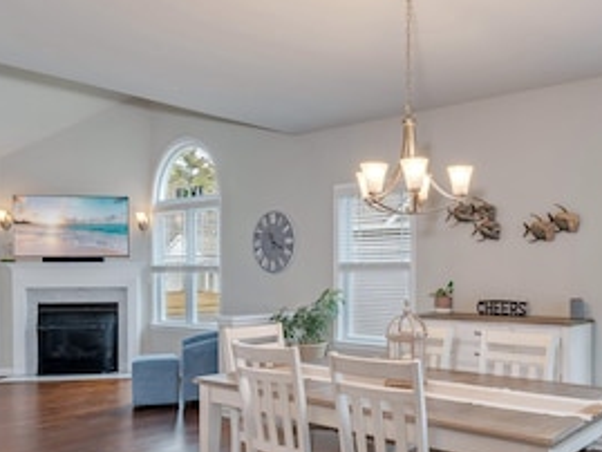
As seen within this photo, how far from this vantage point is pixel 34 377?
8.19m

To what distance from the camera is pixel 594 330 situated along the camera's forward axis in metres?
4.07

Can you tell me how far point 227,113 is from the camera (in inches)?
229

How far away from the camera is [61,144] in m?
8.64

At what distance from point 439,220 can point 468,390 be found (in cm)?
266

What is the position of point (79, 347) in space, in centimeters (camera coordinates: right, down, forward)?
(-269, 159, 827)

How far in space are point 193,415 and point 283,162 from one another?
2.75m

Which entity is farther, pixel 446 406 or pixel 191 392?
pixel 191 392

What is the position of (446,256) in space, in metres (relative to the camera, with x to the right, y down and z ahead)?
(1.29, 0.27, 5.13)

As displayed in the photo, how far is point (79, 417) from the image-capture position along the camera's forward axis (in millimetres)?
5915

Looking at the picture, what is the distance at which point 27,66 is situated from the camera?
185 inches

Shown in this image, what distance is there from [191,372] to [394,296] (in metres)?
2.07

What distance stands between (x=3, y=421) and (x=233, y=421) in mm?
3496

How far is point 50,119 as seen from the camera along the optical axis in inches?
326

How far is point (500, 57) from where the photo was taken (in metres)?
3.93

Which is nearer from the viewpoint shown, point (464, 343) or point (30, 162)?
point (464, 343)

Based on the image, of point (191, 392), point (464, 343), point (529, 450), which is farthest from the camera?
point (191, 392)

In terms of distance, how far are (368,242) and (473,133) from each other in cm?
150

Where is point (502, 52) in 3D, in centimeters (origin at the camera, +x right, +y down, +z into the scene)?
(132, -112, 385)

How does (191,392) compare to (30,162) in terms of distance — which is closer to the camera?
(191,392)

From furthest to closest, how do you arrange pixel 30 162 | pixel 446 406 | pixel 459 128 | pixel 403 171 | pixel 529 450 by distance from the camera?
pixel 30 162 > pixel 459 128 > pixel 403 171 > pixel 446 406 > pixel 529 450

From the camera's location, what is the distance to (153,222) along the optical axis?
8.63 metres

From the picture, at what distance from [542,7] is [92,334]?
6919 mm
